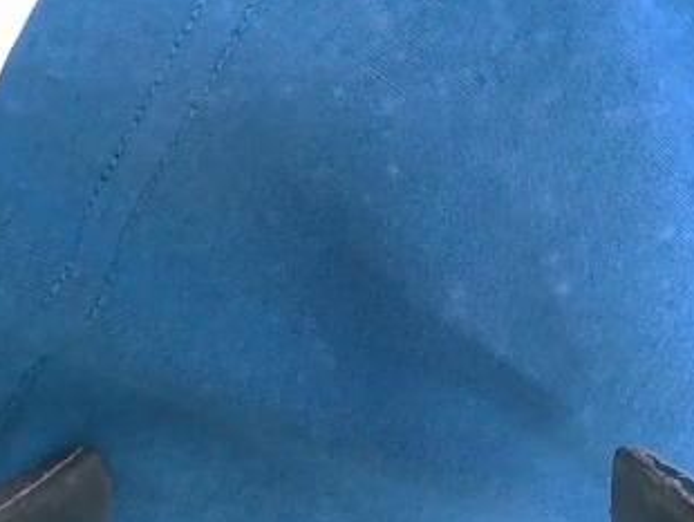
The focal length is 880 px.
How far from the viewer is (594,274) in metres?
0.159

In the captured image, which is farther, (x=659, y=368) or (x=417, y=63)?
(x=659, y=368)

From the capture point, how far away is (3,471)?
0.149m

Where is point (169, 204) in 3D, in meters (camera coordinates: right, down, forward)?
(-0.028, -0.009, 0.141)

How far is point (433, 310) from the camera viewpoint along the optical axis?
0.507 ft

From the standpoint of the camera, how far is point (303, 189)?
0.144 metres

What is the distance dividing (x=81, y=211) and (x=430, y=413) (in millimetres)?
70

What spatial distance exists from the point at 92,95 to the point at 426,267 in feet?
0.198

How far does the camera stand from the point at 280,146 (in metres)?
0.142

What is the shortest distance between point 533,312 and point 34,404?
88 millimetres

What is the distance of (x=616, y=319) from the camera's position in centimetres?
16.3

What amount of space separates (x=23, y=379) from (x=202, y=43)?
6.2 centimetres

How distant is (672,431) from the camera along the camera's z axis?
0.567 feet

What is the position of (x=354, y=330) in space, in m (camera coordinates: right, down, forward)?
(0.001, 0.012, 0.153)

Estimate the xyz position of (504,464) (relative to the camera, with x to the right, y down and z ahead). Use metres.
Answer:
(0.031, 0.040, 0.167)

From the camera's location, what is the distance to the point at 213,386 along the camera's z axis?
0.151m

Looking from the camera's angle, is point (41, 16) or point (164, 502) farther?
point (164, 502)

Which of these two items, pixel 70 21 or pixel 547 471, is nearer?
pixel 70 21

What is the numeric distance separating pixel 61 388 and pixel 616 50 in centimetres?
10.9

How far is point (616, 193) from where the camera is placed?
0.508 feet

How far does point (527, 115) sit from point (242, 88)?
0.047m
